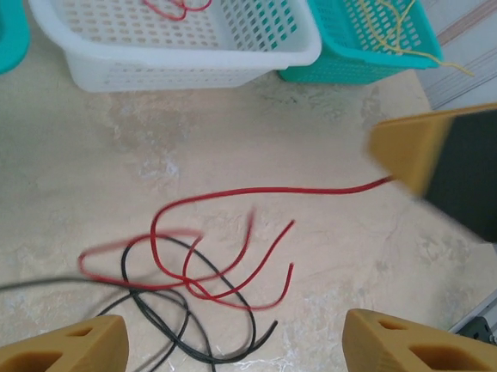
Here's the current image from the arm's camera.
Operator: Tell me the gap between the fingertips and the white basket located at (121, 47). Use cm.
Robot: 21.0cm
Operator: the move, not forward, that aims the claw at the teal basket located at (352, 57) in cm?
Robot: 13.1cm right, 5.6cm up
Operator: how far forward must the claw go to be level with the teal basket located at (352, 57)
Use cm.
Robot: 33.0cm
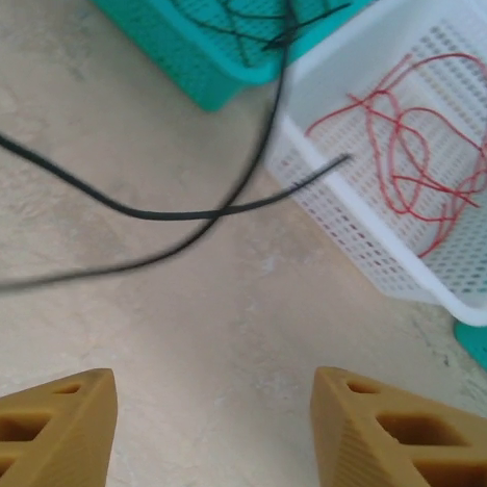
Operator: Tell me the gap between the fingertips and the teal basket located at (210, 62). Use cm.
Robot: 28.5cm
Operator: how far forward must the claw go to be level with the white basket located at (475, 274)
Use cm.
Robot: 25.2cm
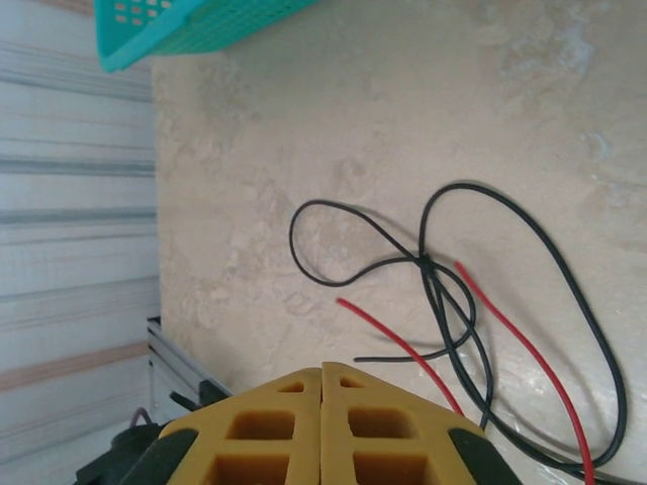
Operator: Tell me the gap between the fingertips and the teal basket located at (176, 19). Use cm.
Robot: 24.2cm
